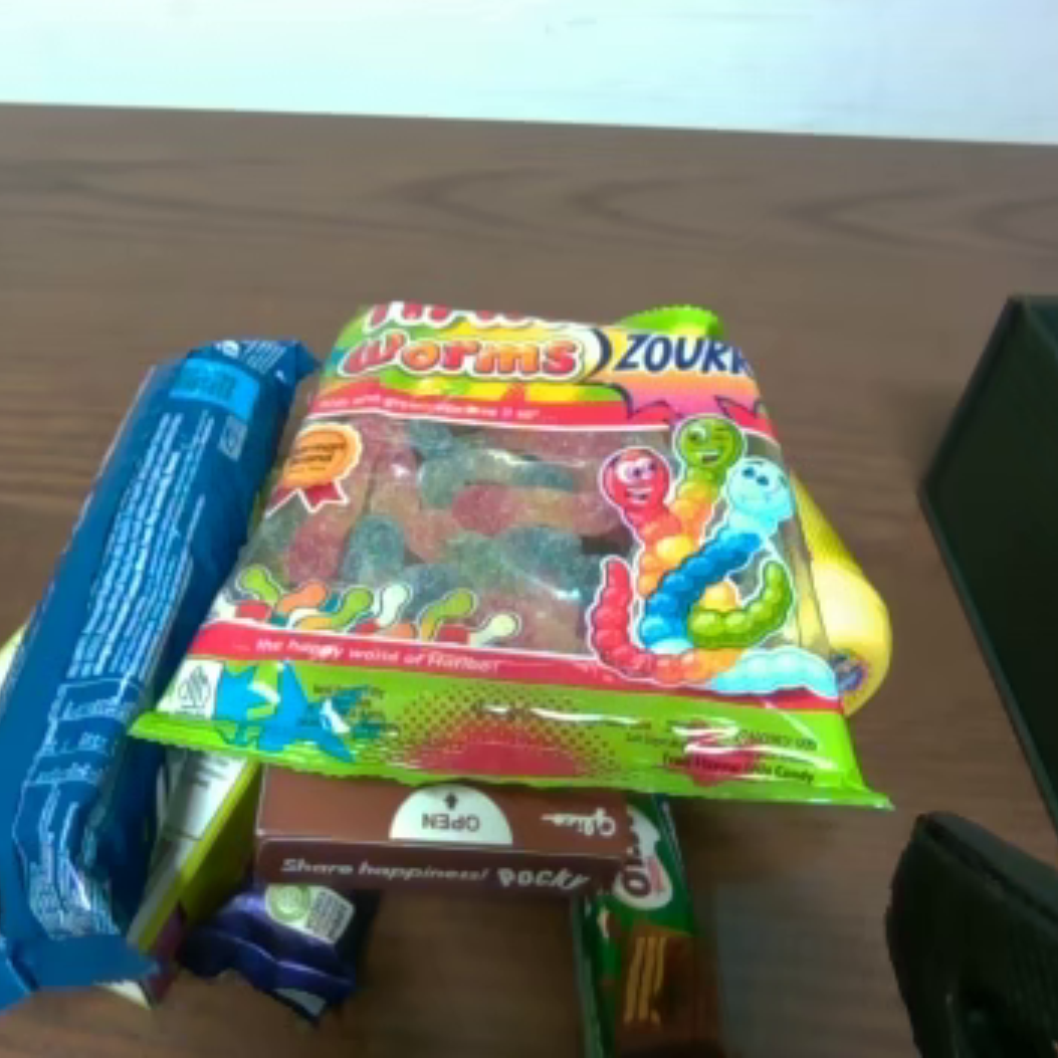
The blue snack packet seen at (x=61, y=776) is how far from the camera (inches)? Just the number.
7.2
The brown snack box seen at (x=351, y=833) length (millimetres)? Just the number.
74
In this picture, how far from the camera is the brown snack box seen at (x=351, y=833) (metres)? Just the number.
0.191
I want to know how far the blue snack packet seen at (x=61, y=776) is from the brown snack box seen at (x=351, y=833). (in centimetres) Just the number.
5.6
